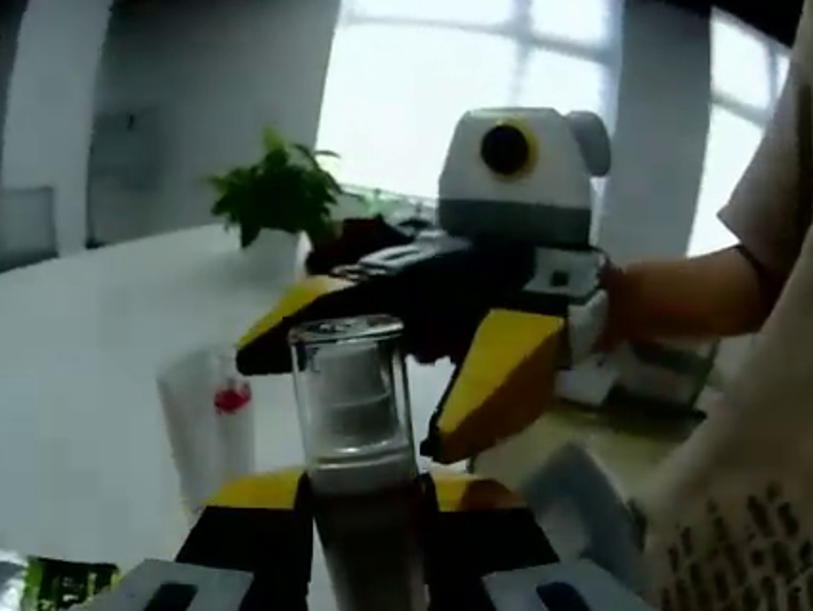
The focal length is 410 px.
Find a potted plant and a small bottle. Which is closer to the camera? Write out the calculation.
Potted plant: pixel (281, 199), depth ~ 95.6 cm
Small bottle: pixel (348, 367), depth ~ 8.5 cm
Compare the depths: 8.5 < 95.6
Closer to the camera: small bottle
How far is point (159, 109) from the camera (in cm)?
251.3
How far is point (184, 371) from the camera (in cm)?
26.6
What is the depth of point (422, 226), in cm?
157.0
